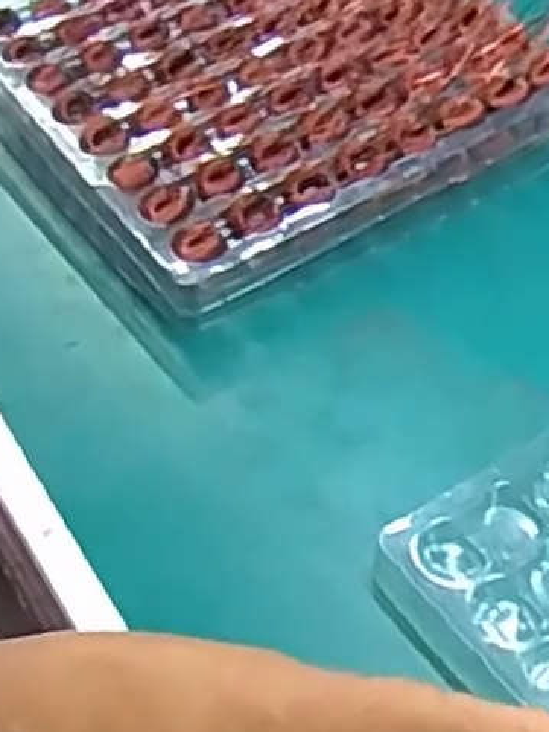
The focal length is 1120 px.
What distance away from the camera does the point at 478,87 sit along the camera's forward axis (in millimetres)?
617

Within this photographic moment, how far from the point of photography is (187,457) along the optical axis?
1.695 feet

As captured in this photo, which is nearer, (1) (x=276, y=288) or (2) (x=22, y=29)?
(1) (x=276, y=288)

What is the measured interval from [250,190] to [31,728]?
1.013 ft

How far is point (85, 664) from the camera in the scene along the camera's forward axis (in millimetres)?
377

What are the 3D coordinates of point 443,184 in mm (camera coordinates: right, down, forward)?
(94, -100, 620)

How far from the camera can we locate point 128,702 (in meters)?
0.367

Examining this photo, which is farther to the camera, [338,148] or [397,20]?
[397,20]

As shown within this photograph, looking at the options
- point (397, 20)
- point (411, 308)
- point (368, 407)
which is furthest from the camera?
point (397, 20)

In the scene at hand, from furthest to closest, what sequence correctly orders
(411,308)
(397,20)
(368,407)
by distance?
(397,20) > (411,308) > (368,407)

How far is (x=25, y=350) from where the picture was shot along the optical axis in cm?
56.0

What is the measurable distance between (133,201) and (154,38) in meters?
0.142

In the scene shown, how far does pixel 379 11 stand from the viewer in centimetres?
67.6

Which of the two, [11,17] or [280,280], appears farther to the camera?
[11,17]

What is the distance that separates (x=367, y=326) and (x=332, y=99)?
0.133 metres

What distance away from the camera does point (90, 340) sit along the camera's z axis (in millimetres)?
574

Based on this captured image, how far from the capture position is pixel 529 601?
45.8 centimetres

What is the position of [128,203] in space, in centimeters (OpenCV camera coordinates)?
(-7.4, -8.3, 57.7)

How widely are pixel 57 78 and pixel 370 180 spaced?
19.7 cm

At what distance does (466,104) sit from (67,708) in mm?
391

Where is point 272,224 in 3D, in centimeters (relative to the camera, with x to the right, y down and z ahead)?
(-0.1, -7.2, 56.9)

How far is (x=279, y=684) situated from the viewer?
0.368m

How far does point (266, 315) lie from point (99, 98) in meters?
0.162
